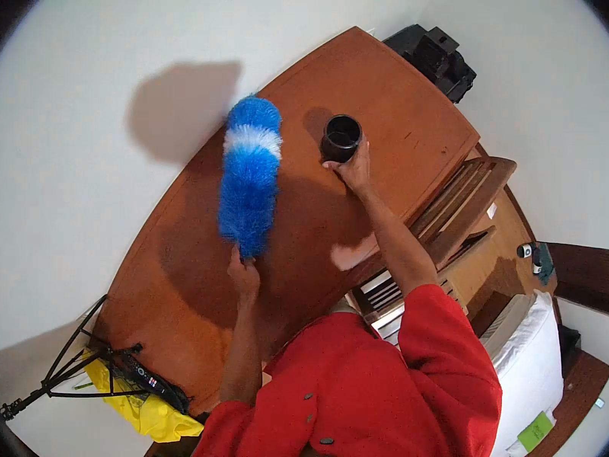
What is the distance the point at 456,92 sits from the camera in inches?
33.17

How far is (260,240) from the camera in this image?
0.59 m

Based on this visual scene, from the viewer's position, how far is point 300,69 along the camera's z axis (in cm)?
59.9

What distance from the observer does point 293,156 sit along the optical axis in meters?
0.62

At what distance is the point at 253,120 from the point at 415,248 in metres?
0.47

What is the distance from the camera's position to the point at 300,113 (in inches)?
23.89

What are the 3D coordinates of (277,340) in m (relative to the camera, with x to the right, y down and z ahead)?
(-0.077, 0.316, 0.608)

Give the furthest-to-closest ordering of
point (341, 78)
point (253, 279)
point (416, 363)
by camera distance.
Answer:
point (341, 78) > point (253, 279) > point (416, 363)

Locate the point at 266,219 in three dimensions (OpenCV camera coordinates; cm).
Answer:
(-9.7, -2.3, 59.0)

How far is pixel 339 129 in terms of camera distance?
1.900 ft

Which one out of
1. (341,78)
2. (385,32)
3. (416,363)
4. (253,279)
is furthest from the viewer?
(385,32)

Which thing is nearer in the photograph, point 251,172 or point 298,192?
point 251,172

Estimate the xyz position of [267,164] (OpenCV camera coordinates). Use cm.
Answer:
(-9.2, -15.8, 56.9)

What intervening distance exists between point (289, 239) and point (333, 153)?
0.830 feet

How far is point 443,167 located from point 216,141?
0.68 meters

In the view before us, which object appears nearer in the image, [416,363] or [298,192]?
[416,363]

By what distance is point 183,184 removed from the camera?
2.099 ft

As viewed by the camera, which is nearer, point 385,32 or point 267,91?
point 267,91

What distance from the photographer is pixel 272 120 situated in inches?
21.85

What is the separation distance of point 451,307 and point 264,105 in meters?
0.60

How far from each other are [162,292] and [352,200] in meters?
0.65

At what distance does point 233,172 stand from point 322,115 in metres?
0.29

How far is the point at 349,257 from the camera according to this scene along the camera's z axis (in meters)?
0.62
